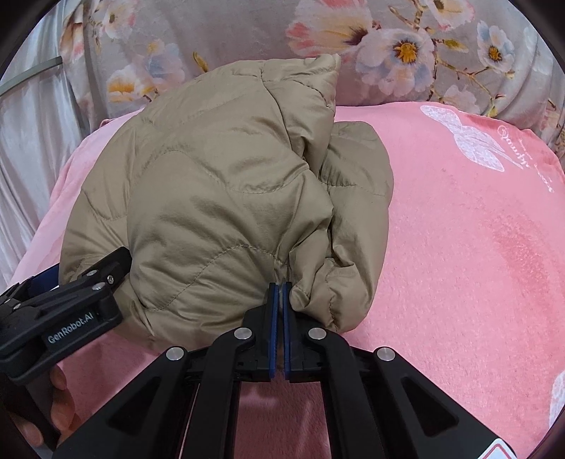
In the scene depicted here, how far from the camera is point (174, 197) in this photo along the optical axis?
0.10 metres

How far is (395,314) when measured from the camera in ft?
0.39

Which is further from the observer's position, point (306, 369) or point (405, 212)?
point (405, 212)

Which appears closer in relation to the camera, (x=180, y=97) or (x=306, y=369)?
(x=306, y=369)

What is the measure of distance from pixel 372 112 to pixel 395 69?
0.15 m

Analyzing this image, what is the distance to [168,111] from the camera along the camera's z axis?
142 millimetres

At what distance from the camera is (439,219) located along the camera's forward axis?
17.1cm

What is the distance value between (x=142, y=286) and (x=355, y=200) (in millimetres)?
133

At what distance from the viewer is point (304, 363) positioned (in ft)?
0.21

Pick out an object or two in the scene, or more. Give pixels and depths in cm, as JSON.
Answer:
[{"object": "pink blanket", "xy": [459, 247], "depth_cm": 14.4}, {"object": "jacket", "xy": [212, 194], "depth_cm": 10.2}]

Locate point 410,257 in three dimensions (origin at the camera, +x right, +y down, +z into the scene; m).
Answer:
(0.096, 0.016, 0.147)

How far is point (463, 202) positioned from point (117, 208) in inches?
12.93

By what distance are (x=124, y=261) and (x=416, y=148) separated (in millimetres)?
364

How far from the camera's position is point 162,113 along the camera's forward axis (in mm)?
144

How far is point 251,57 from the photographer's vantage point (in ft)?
1.17

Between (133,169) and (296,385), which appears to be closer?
(296,385)

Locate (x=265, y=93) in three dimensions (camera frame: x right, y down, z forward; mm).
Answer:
(-14, -104, 132)

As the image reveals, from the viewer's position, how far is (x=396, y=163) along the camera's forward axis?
0.790ft
